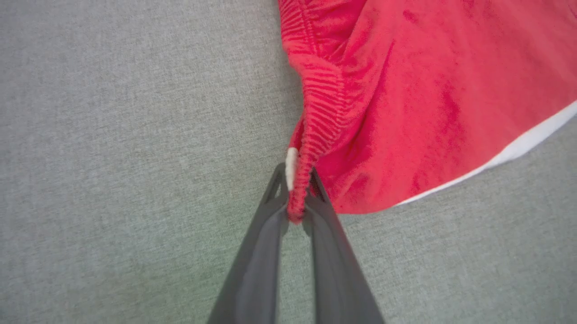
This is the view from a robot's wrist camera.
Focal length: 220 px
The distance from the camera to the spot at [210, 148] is 12.6 centimetres.
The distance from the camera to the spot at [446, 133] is 12.7 centimetres.
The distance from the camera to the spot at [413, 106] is 13.0 centimetres.
